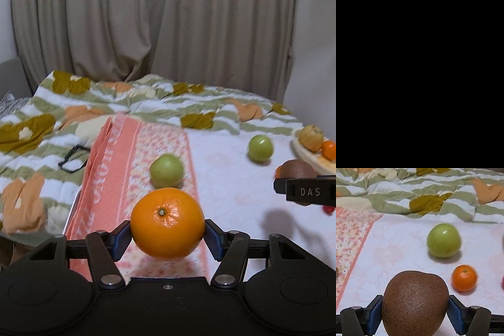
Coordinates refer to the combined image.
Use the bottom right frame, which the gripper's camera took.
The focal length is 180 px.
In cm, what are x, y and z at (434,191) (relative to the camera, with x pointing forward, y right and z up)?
(87.4, 7.1, 29.2)

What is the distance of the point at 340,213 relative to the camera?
42.7 cm

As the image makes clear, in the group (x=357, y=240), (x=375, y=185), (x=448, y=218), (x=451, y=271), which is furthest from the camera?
(x=375, y=185)

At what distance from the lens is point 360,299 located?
247 millimetres

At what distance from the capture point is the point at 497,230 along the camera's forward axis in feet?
1.205

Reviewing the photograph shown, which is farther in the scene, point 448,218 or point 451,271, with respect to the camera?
point 448,218

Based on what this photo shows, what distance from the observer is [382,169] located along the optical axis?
104.5 centimetres

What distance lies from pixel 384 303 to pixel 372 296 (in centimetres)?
13.7

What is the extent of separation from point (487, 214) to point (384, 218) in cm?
53.3

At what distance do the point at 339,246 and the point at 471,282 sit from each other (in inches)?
9.43

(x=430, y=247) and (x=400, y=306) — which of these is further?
(x=430, y=247)

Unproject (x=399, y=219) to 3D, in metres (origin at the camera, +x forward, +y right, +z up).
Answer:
(0.404, -0.046, 0.071)

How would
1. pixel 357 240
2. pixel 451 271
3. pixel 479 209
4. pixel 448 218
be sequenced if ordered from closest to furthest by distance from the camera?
pixel 451 271 < pixel 357 240 < pixel 448 218 < pixel 479 209

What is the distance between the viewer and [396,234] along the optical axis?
0.351m

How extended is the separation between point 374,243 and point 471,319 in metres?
0.265

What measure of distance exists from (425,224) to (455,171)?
840 mm

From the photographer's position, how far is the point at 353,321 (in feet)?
0.269

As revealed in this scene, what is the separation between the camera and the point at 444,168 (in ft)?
3.728

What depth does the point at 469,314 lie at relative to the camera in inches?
3.96

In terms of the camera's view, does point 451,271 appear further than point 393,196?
No

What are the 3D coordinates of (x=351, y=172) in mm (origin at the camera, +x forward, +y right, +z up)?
(943, -385, 452)

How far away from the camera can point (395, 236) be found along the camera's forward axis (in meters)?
0.349

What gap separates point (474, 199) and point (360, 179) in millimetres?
602
